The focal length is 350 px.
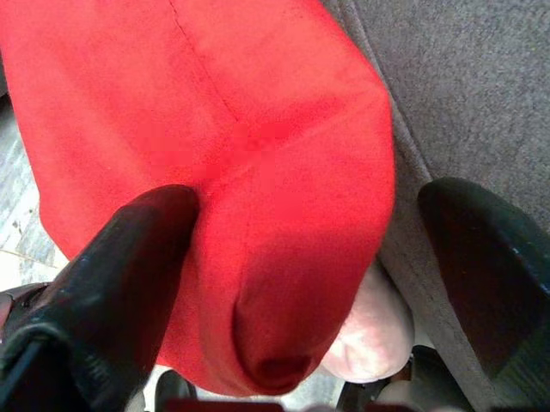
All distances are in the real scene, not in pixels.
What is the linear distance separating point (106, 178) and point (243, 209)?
6.5 centimetres

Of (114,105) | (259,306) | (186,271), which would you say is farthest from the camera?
(114,105)

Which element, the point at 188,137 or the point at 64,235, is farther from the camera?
the point at 64,235

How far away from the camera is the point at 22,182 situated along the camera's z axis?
0.83 m

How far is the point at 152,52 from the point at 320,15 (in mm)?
56

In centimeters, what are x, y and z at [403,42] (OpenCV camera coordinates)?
(4.1, -5.0, 10.9)

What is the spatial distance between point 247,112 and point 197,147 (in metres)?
0.02

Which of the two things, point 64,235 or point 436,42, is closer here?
point 436,42

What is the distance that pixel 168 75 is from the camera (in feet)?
0.36

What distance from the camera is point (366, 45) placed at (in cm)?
11.3

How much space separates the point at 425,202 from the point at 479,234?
15 mm

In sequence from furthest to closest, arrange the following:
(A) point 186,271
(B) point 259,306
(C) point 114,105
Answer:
(C) point 114,105 > (A) point 186,271 > (B) point 259,306

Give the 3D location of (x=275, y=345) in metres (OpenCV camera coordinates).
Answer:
(0.001, 0.030, 0.071)

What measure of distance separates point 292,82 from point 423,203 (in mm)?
45

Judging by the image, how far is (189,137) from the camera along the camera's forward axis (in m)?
0.10

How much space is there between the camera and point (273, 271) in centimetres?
7.1

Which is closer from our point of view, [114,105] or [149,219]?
[149,219]

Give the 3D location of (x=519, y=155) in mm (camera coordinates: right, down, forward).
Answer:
(69, -12, 96)

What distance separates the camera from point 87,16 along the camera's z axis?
0.404ft

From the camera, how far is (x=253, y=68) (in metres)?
0.10

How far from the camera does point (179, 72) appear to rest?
107 mm

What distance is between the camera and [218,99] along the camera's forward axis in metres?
0.10

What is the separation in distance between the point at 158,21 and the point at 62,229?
8.5cm
